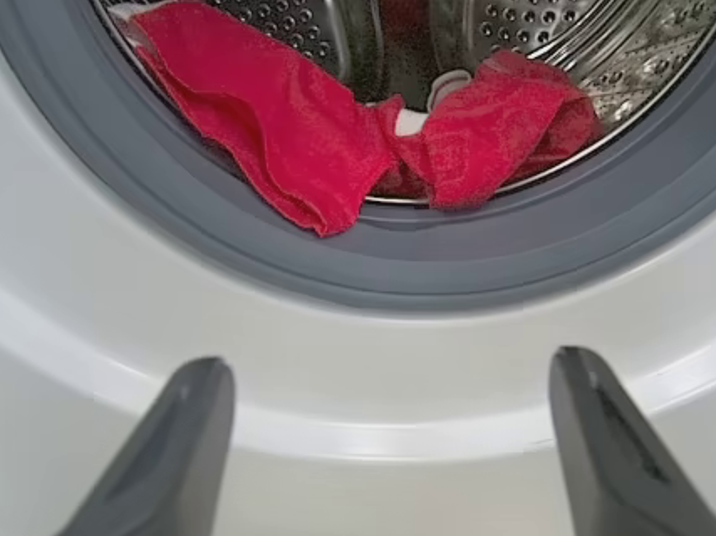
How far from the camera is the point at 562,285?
0.348 metres

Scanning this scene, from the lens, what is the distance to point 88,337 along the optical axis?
1.113ft

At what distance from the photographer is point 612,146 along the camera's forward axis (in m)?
0.360

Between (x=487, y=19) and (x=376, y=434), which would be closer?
(x=376, y=434)

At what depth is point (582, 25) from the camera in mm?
599

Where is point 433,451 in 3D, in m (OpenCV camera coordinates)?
(0.035, 0.084, 0.379)

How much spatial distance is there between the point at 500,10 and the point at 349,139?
0.278 m

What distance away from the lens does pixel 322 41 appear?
582 millimetres

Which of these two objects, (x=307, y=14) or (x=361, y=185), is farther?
(x=307, y=14)

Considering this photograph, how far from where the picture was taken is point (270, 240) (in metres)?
0.328

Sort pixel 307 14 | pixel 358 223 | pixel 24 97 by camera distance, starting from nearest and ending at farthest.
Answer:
pixel 24 97 < pixel 358 223 < pixel 307 14

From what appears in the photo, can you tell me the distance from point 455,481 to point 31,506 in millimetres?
190

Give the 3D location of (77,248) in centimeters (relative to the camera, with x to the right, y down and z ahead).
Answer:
(-10.5, -0.7, 31.8)

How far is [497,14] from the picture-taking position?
23.41 inches

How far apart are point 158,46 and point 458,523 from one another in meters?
0.267

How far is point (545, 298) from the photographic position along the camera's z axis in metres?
0.354
